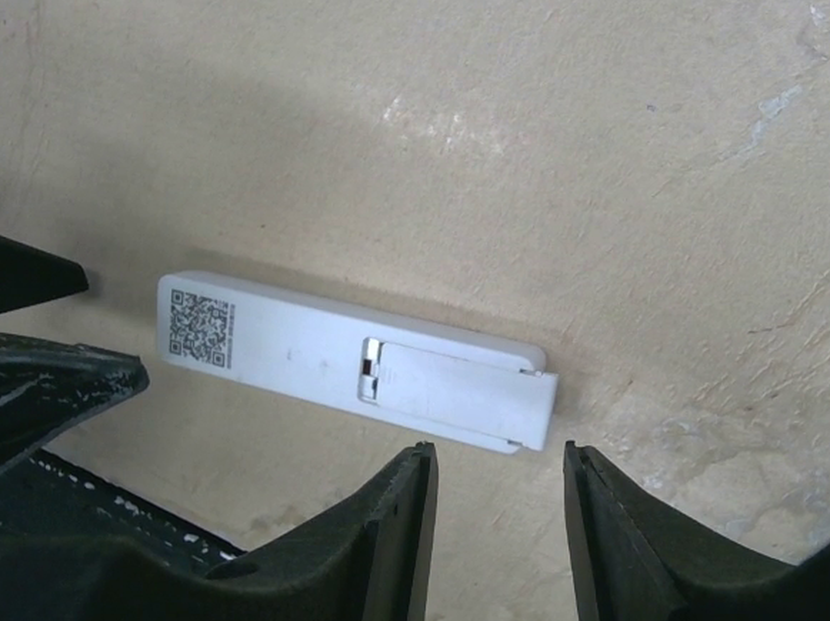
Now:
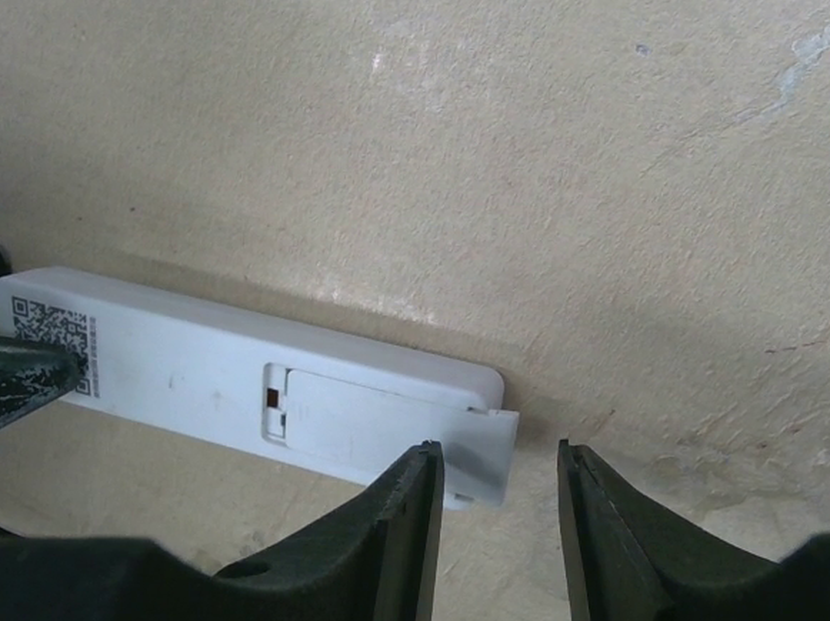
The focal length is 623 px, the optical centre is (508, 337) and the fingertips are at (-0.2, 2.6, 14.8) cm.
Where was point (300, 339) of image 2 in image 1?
[391, 320]
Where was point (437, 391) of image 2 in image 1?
[497, 357]
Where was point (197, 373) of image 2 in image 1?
[310, 347]
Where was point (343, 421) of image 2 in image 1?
[424, 383]
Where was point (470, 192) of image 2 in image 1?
[523, 211]
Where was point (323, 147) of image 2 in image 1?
[413, 179]
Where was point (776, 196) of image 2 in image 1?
[751, 213]
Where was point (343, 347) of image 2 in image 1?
[423, 328]
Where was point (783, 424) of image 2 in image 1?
[764, 391]
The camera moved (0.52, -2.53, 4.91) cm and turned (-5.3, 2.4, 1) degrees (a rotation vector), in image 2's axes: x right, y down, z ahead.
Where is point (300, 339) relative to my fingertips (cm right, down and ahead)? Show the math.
In image 1: (391, 320)
Lens distortion: small
With the camera's turn undone = (391, 320) rotated by (5.3, -2.4, -1) degrees = (362, 264)
Parallax in y = 264 − 339 = -75 px
Pixels from centre = 264 − 337 = -73 px
Depth = (focal length × move down − pixels from centre × move ahead) ÷ parallax = (623 × (-2.53) − (-73) × 4.91) ÷ (-75) = (-1576.19 − (-358.43)) ÷ (-75) = -1217.76 ÷ (-75) = 16.2 cm
Right of the camera = (x − centre x) × depth ÷ focal length = (300 − 508) × 16.2 ÷ 623 = -5.4 cm
Down from the camera = (y − centre y) × depth ÷ focal length = (339 − 337) × 16.2 ÷ 623 = 0.1 cm
From the fingertips = (right, down, depth) − fingertips = (-5.4, 0.1, 16.2) − (-0.2, 2.6, 14.8) = (-5.2, -2.5, 1.4) cm
Is that point where the fingertips would close? no
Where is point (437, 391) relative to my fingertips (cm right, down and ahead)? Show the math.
In image 1: (497, 357)
Lens distortion: small
With the camera's turn undone = (497, 357) rotated by (5.3, -2.4, -1) degrees = (471, 300)
Parallax in y = 300 − 391 = -91 px
Pixels from centre = 300 − 337 = -37 px
Depth = (focal length × move down − pixels from centre × move ahead) ÷ parallax = (623 × (-2.53) − (-37) × 4.91) ÷ (-91) = (-1576.19 − (-181.67)) ÷ (-91) = -1394.52 ÷ (-91) = 15.3 cm
Right of the camera = (x − centre x) × depth ÷ focal length = (437 − 508) × 15.3 ÷ 623 = -1.7 cm
Down from the camera = (y − centre y) × depth ÷ focal length = (391 − 337) × 15.3 ÷ 623 = 1.3 cm
From the fingertips = (right, down, depth) − fingertips = (-1.7, 1.3, 15.3) − (-0.2, 2.6, 14.8) = (-1.5, -1.3, 0.5) cm
Is that point where the fingertips would close? maybe
